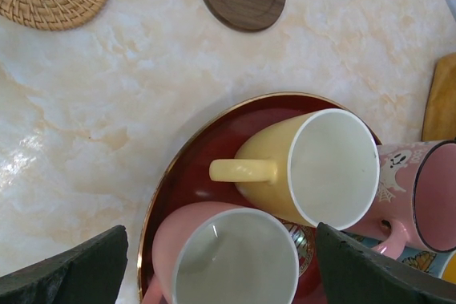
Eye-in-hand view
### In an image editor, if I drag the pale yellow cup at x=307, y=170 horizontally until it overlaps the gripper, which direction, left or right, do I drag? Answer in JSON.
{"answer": "left"}

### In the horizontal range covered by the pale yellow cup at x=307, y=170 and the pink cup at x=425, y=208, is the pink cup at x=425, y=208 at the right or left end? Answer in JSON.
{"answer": "right"}

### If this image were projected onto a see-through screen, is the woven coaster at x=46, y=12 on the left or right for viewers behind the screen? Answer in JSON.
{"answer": "right"}

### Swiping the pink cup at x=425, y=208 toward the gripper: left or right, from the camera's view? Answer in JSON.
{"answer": "left"}

